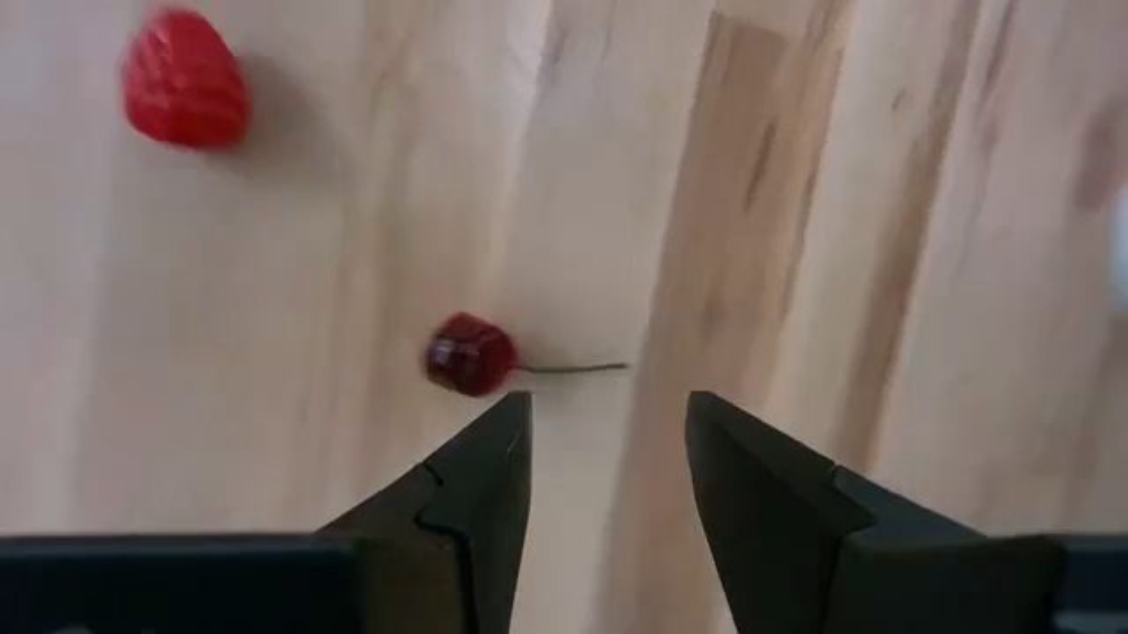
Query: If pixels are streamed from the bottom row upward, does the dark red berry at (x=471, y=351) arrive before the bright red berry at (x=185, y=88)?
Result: yes
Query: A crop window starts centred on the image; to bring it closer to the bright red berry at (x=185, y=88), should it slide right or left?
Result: left
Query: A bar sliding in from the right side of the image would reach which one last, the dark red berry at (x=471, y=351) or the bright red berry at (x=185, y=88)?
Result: the bright red berry
